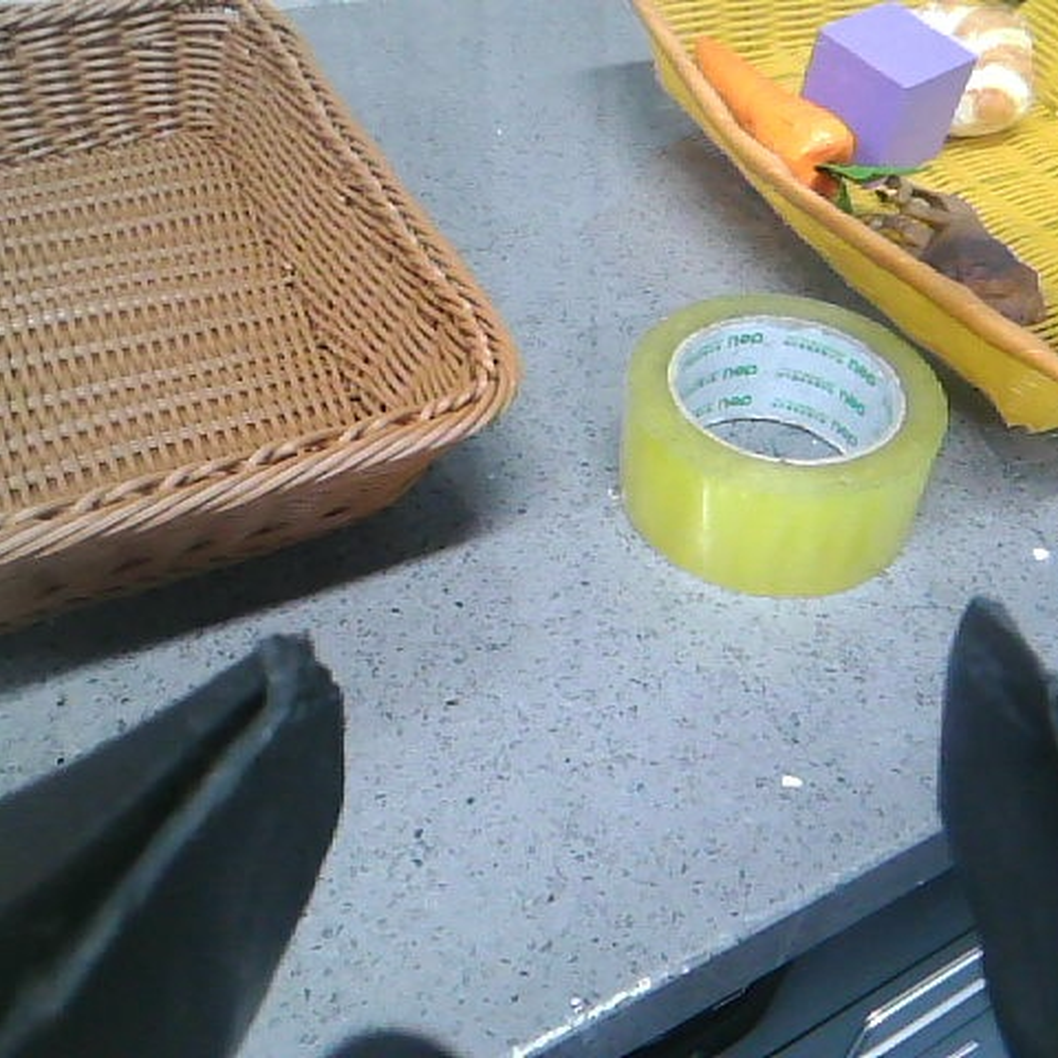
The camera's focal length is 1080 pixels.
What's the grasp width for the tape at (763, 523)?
10.0cm

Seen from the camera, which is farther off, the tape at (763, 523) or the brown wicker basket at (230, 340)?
the brown wicker basket

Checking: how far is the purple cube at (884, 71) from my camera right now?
51.6cm

